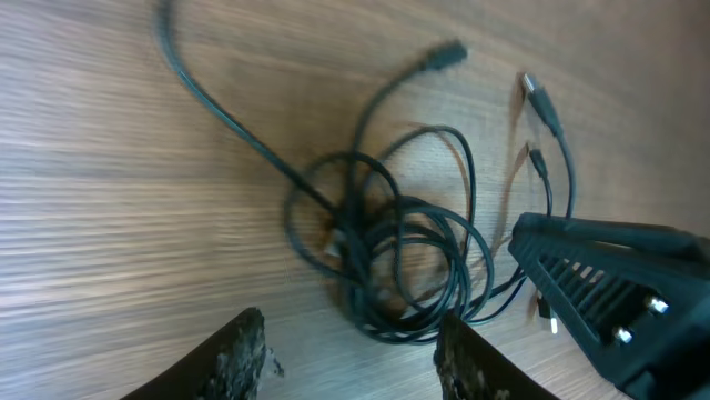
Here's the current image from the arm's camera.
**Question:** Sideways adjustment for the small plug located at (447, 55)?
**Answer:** Right 5.3 cm

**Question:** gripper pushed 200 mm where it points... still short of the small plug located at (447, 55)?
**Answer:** No

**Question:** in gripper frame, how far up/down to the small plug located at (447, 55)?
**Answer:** Up 5.7 cm

